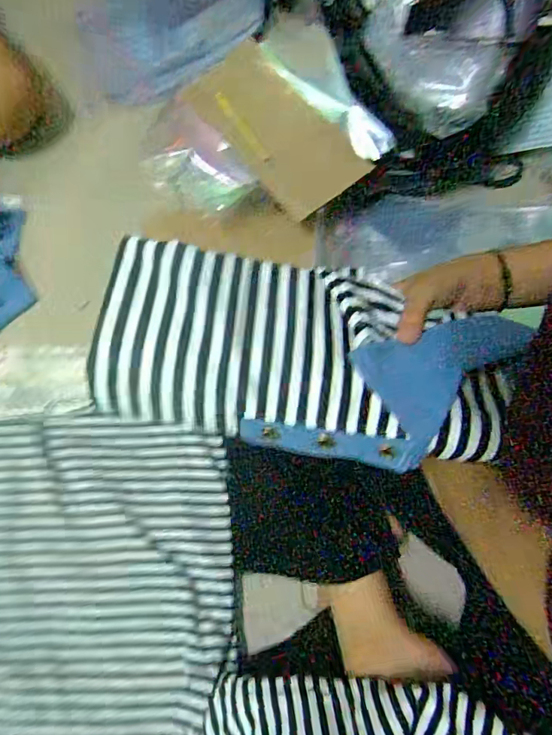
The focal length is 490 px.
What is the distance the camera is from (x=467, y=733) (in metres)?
0.38

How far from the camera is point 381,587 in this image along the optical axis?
0.50 metres

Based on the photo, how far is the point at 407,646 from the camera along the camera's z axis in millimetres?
444

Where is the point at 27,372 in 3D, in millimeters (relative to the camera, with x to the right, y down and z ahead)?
(-327, 6, 650)

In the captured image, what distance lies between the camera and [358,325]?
0.32 m

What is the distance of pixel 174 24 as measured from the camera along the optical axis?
2.765 feet

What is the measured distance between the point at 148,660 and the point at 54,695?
10.2cm

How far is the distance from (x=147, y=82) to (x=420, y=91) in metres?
0.48

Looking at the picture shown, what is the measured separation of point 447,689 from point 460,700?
11 mm

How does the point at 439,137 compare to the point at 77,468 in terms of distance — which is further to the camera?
the point at 439,137

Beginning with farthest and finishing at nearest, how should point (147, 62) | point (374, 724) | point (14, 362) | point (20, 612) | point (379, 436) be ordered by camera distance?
point (147, 62) → point (14, 362) → point (20, 612) → point (374, 724) → point (379, 436)

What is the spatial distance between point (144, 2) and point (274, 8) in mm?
218

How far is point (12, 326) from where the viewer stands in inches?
26.91

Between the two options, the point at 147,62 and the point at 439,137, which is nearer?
the point at 439,137

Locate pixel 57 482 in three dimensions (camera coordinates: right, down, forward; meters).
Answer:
(-0.260, 0.138, 0.589)

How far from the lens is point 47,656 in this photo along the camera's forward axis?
0.53m

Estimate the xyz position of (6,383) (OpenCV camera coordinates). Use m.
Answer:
(-0.348, 0.021, 0.637)

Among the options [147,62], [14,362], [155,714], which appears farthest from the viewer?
[147,62]

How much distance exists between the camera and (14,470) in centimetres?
58.9

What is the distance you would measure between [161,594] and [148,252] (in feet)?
1.27

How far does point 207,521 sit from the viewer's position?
57.0 centimetres

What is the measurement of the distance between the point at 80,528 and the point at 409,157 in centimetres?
64.7

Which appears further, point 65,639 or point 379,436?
point 65,639
